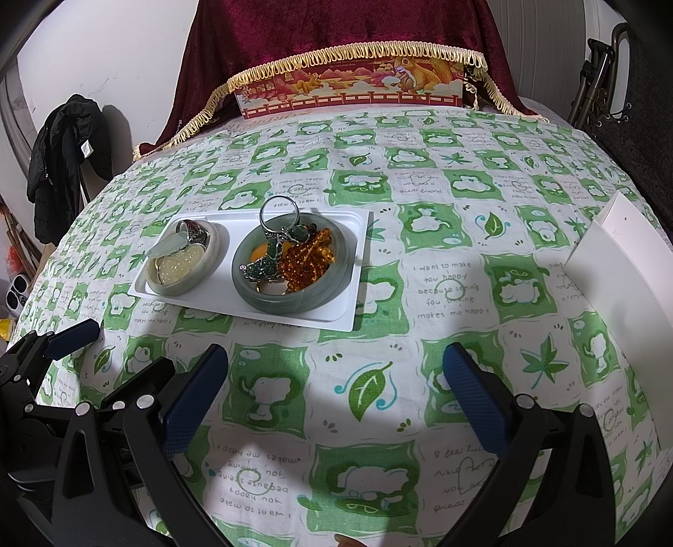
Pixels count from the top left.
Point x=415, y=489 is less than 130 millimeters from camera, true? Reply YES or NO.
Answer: YES
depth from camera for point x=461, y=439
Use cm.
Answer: 8.5 centimeters
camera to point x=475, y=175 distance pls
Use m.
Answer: 0.186 meters
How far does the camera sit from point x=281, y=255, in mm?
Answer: 129 millimeters
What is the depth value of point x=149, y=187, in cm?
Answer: 28.1 centimeters
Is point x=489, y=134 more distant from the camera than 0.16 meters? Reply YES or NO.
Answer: YES
